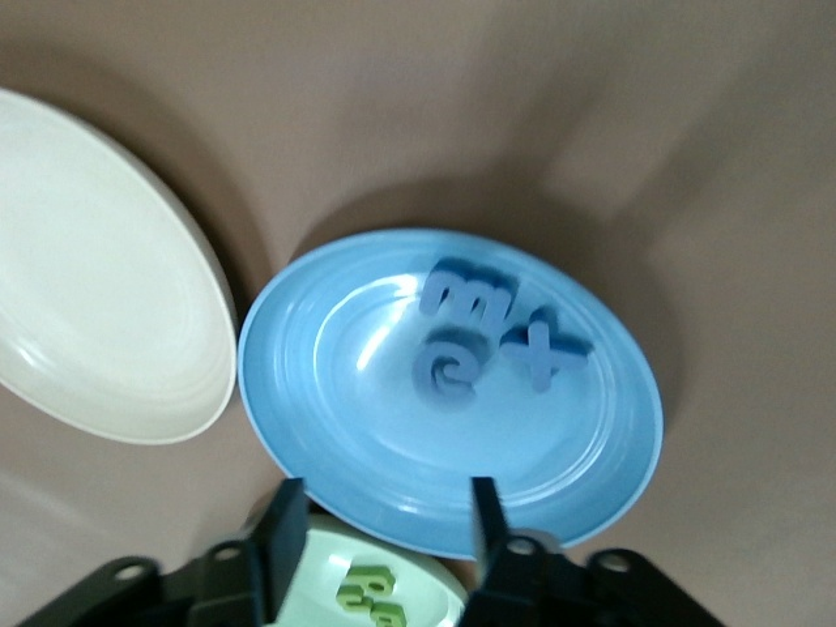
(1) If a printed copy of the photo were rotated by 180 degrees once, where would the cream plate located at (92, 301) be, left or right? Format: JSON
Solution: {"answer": "right"}
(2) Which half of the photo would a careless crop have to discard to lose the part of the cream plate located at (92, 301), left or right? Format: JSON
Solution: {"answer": "left"}
